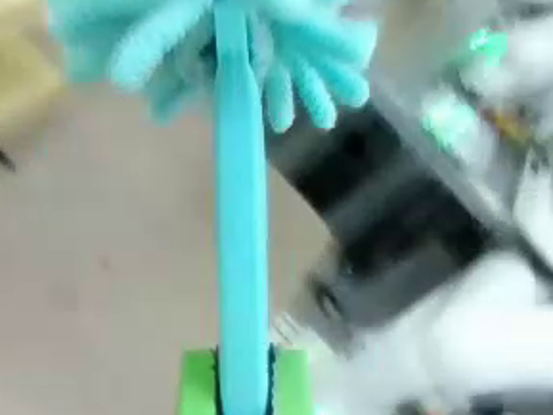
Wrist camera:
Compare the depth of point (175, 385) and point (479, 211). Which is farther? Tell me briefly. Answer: Probably point (479, 211).
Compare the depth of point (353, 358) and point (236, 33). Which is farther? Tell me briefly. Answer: Probably point (353, 358).
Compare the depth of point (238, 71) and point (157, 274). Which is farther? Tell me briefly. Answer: Probably point (157, 274).
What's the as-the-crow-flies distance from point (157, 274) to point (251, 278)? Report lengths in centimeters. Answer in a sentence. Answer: It comes to 72.7 cm.
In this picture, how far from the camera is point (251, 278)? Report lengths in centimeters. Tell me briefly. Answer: About 13.5 cm from the camera.
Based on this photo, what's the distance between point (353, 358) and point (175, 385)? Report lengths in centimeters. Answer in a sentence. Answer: They're about 31.3 cm apart.
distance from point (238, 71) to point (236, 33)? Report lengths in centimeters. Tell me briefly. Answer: ~0.8 cm
